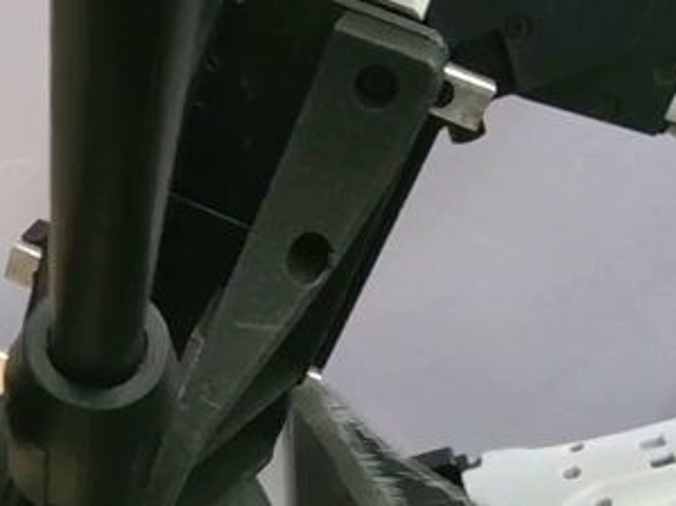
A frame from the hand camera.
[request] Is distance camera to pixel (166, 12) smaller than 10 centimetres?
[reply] yes
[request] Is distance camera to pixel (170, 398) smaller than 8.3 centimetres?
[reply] no
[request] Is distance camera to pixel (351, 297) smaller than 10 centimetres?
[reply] no
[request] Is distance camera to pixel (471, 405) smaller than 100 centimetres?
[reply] yes
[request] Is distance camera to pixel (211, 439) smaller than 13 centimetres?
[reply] no
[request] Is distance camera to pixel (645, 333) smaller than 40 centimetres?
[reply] no
